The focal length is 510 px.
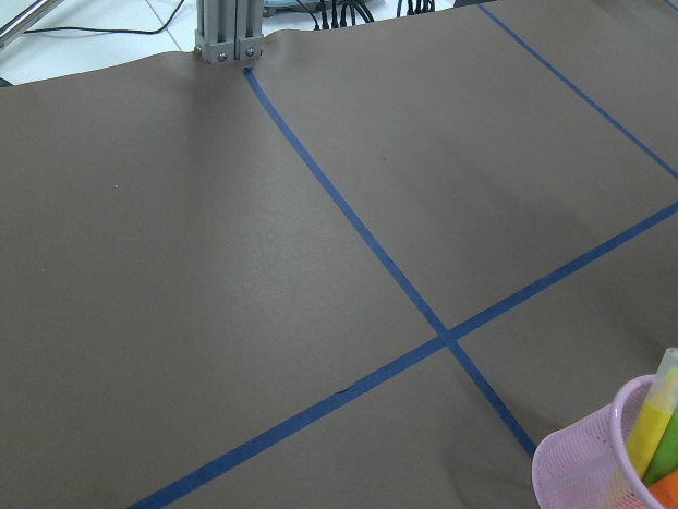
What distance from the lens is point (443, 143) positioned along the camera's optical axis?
54.3 centimetres

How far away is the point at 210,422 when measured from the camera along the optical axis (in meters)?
0.34

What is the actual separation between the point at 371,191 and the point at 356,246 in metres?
0.07

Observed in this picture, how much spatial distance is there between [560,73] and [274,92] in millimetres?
393

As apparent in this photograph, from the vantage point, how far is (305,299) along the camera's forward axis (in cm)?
40.2

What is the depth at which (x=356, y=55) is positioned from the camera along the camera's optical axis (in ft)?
1.99

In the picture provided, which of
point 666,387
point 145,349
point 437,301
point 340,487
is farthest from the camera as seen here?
point 437,301

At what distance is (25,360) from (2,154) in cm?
19.6

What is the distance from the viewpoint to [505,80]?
0.64 m

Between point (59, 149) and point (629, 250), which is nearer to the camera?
point (59, 149)

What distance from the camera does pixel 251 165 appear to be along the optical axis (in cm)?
47.3

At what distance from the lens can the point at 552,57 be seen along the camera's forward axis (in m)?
0.69

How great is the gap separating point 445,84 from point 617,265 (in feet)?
0.93

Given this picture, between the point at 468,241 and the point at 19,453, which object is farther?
the point at 468,241

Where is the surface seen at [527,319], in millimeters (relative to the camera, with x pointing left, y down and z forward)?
(-160, 56, 433)

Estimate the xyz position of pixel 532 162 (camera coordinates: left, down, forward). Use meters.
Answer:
(-0.211, -0.100, 0.553)

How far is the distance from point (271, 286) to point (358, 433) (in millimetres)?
130

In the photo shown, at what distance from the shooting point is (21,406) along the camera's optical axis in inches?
12.53

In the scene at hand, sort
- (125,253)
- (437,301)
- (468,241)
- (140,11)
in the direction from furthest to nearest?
1. (140,11)
2. (468,241)
3. (437,301)
4. (125,253)

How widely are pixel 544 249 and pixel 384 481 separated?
0.27 meters

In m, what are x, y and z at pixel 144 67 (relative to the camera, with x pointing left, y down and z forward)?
(0.201, -0.193, 0.520)

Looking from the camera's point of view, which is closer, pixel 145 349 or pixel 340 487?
pixel 340 487

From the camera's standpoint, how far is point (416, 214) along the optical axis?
477 mm
